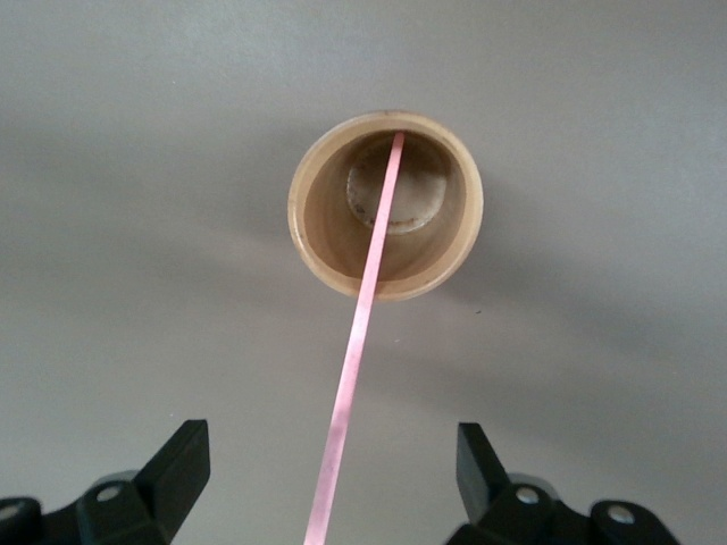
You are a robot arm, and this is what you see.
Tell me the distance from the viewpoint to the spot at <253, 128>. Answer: approximately 0.305 m
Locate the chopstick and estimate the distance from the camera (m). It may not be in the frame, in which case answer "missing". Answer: <357, 342>, 0.181 m
